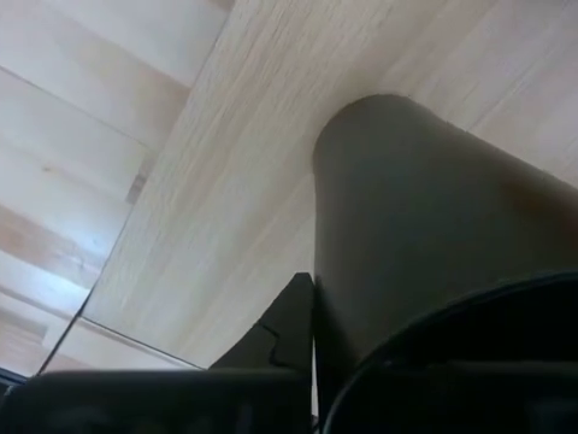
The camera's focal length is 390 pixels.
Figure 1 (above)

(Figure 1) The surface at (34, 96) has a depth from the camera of 8.5 in.
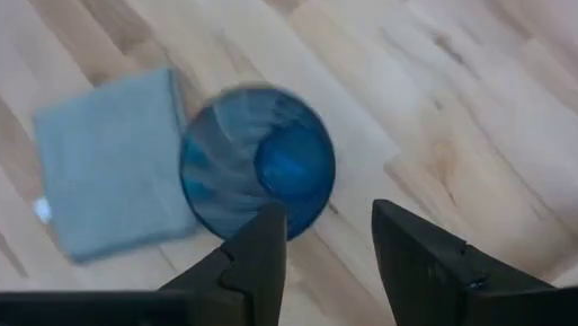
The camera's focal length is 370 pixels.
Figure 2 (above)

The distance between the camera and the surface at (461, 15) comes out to 11.1 in.
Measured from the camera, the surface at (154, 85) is 12.6 in away.
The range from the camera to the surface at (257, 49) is 12.5 in.
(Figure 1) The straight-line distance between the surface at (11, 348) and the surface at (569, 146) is 16.8 in.
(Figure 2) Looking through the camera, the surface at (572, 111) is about 10.5 in away.
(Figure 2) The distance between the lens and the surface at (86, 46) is 14.0 in.
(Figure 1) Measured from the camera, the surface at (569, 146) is 7.0 in away.
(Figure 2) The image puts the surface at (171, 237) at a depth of 12.8 in.
